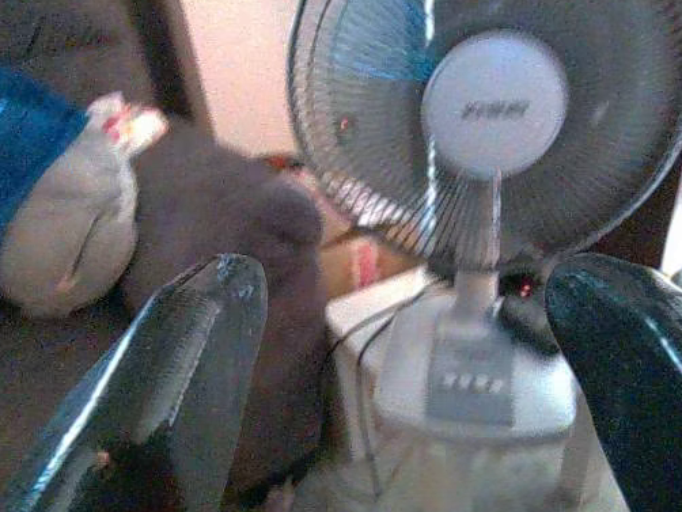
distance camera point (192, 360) about 6.8 centimetres
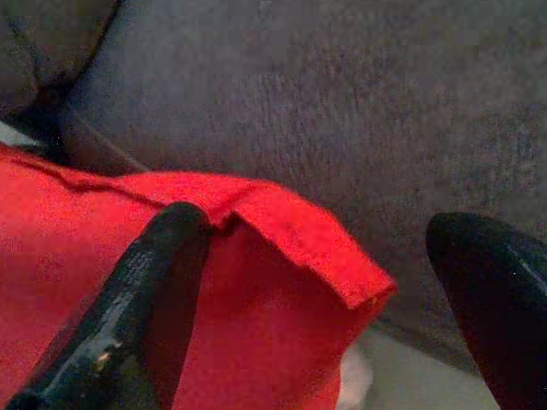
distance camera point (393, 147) about 13.4 centimetres
